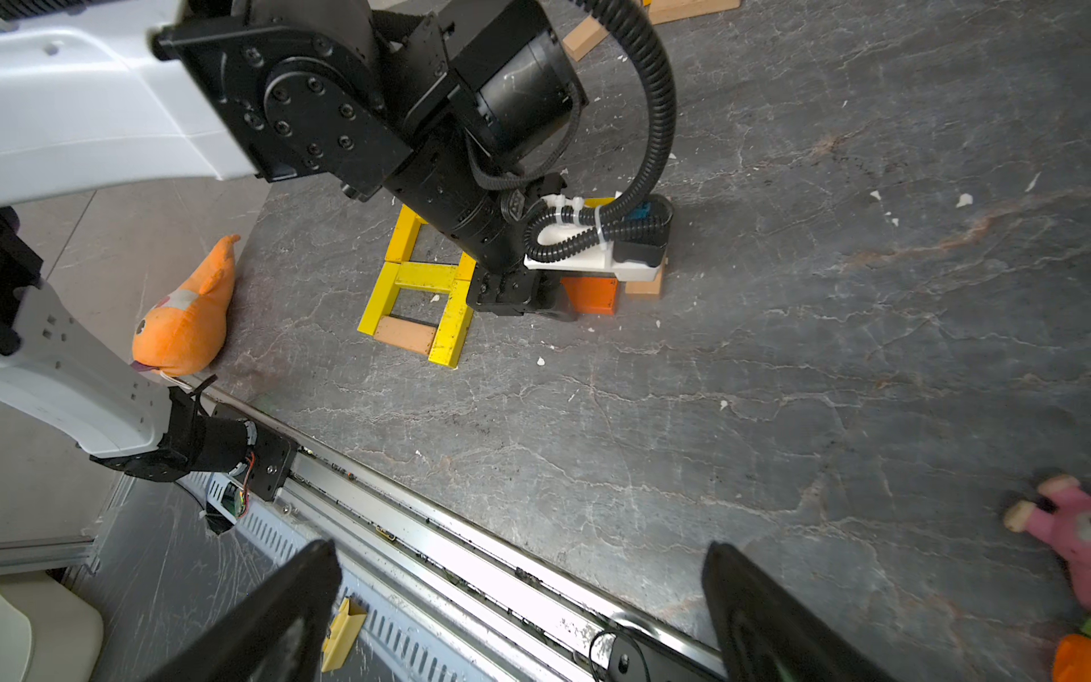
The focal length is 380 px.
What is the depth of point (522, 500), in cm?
33.7
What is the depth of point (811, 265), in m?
0.295
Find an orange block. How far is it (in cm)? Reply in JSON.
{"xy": [592, 292], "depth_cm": 34.9}
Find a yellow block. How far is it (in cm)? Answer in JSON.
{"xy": [445, 353], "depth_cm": 40.2}
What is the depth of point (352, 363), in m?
0.478
